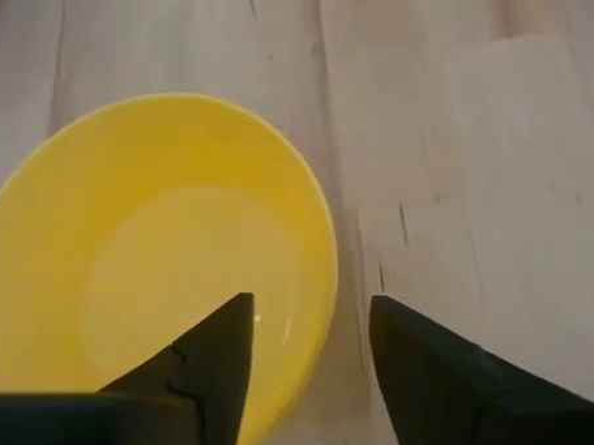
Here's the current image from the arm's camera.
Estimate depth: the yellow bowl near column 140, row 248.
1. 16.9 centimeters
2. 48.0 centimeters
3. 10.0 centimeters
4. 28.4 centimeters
1.
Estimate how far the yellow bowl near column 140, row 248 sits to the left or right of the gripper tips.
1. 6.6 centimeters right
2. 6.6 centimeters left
2.
